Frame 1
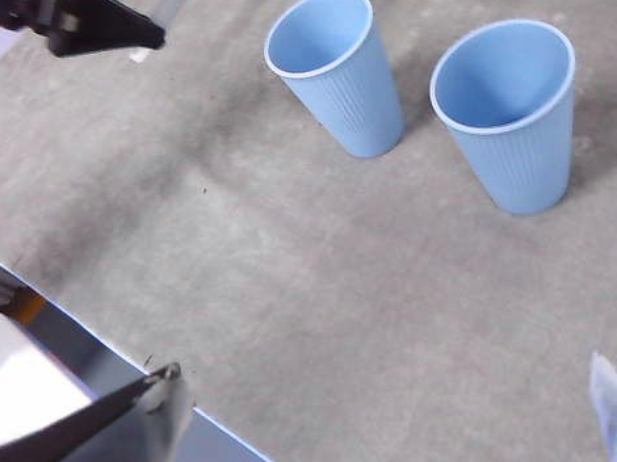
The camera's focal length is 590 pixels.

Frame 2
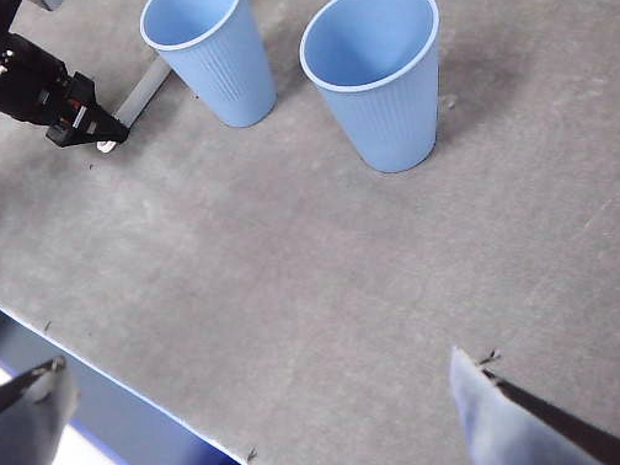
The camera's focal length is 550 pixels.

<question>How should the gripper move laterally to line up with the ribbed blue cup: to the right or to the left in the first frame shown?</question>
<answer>Right.</answer>
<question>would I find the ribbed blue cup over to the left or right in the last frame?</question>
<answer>Left.</answer>
